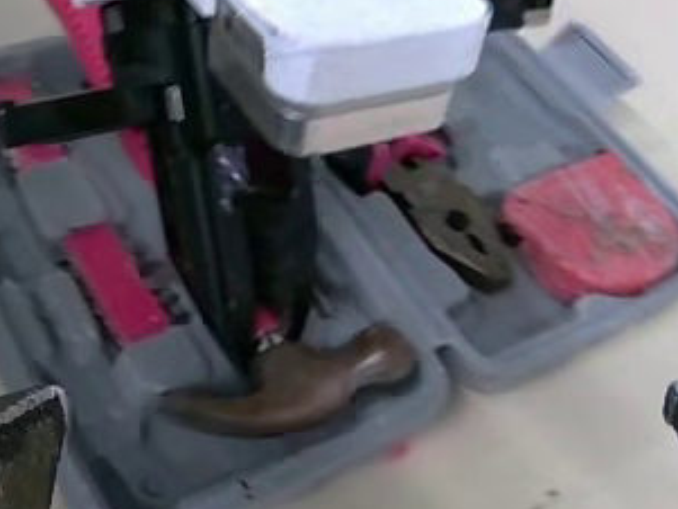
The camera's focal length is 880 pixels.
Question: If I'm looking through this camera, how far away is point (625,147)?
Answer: 0.355 meters

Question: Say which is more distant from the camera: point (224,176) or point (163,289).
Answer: Point (163,289)

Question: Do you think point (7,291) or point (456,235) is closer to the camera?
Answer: Point (7,291)

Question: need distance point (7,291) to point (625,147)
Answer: 0.236 meters

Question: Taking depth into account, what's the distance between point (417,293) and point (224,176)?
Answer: 0.087 meters

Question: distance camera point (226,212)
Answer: 0.236 meters

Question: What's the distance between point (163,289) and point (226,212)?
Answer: 0.055 meters

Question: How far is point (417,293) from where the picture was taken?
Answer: 0.291 meters

